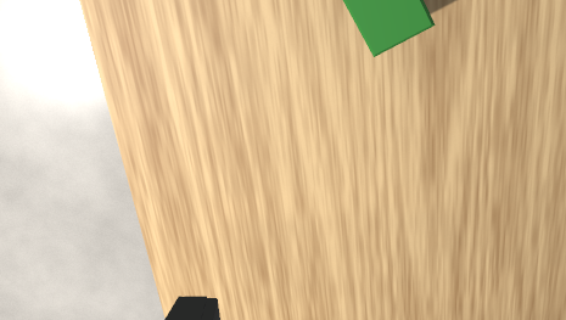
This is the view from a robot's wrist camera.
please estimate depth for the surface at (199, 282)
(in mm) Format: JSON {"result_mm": 391}
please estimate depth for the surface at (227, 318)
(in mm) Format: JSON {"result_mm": 403}
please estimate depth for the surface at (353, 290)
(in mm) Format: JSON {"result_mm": 383}
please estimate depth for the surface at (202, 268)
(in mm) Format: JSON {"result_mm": 385}
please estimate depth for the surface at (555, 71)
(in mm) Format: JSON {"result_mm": 306}
